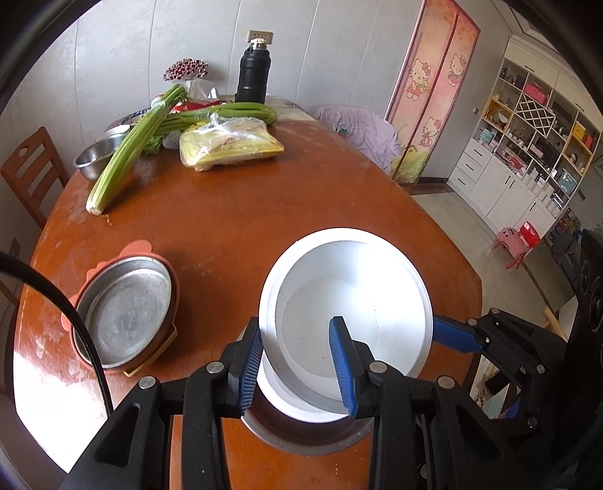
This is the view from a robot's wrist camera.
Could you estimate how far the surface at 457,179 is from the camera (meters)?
About 2.379 m.
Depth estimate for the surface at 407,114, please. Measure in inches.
Estimated at 56.0 in.
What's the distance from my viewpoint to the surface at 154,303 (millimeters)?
208 mm or so.
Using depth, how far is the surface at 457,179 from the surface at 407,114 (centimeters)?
155.3 cm
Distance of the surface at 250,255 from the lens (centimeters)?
That's 30.4 cm.
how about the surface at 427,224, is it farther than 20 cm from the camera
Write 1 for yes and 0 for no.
1
